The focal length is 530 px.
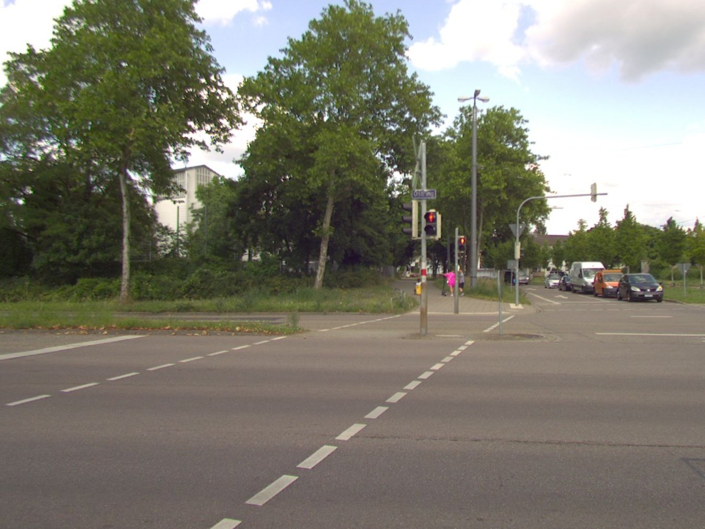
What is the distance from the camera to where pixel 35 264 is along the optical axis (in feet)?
91.0

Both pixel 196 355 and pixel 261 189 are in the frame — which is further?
pixel 261 189

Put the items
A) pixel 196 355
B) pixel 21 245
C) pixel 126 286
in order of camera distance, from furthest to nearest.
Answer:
pixel 21 245, pixel 126 286, pixel 196 355

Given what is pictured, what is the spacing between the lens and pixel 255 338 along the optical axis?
11.7 m

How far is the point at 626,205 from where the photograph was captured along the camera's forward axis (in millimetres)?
41196

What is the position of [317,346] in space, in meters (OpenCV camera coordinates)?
(-0.67, 1.56, 10.48)

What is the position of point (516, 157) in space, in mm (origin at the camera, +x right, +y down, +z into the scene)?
(11271, -7095, 35839)

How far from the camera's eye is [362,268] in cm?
3950

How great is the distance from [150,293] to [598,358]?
23198 millimetres

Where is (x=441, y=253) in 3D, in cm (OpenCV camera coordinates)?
(1230, -152, 7245)

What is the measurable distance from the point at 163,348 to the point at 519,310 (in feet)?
56.6

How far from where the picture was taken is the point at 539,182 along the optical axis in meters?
36.8

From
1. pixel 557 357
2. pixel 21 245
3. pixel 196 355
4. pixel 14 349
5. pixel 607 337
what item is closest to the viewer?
pixel 557 357

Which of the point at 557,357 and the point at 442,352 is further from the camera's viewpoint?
the point at 442,352

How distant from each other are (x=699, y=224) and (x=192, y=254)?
4534cm

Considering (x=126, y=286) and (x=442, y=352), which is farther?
(x=126, y=286)

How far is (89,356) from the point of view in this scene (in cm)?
946

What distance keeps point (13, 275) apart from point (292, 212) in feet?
51.3

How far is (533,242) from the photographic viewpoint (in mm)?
75246

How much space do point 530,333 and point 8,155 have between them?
28.1 m

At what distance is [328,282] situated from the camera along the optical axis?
32.1m

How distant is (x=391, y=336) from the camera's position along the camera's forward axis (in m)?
12.1

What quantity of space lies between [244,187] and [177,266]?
19.5 ft
